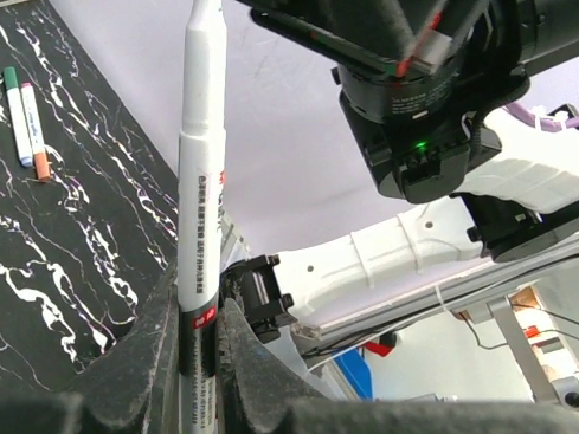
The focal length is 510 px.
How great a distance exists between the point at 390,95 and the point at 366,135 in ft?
0.196

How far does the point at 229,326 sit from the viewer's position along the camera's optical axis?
4.33 inches

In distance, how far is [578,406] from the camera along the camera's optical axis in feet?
2.779

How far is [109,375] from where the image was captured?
0.080 metres

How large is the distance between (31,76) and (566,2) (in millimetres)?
534

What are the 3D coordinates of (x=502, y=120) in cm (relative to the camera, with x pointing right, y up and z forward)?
(13.1, 6.0, 34.8)

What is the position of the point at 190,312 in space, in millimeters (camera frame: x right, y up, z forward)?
(-24, -23, 122)

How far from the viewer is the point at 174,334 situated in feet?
0.353

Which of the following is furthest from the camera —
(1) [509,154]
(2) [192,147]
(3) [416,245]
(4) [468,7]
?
(3) [416,245]

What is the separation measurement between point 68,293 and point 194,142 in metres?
0.409

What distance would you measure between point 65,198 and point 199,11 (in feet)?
1.561

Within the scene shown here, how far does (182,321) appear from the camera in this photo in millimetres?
122

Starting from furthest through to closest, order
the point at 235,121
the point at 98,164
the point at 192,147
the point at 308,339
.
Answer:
the point at 308,339
the point at 235,121
the point at 98,164
the point at 192,147

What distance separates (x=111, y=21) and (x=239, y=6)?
19.1 centimetres

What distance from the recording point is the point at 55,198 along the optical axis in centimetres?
50.3

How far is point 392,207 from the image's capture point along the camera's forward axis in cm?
81.6

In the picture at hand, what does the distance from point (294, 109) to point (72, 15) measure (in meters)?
0.345

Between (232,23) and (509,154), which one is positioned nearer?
(509,154)

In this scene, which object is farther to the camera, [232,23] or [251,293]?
[232,23]

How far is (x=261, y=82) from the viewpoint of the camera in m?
0.743

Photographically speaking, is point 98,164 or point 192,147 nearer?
point 192,147

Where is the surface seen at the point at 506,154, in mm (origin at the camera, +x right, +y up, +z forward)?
(133, 39, 347)

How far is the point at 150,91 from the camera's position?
0.760 m
